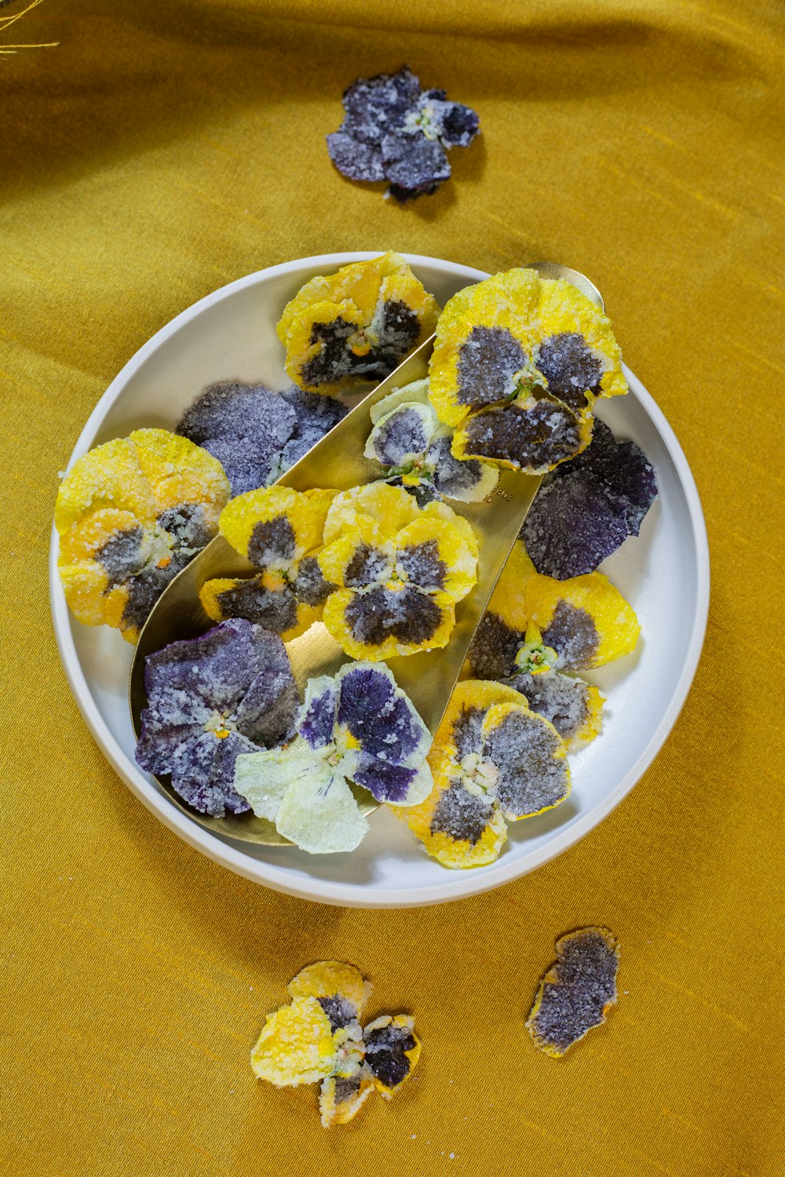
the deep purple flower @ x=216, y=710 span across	42 millimetres
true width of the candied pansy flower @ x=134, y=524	48 millimetres
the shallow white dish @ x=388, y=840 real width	157 millimetres
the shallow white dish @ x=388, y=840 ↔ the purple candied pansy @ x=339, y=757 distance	31 millimetres
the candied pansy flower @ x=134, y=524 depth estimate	296 millimetres
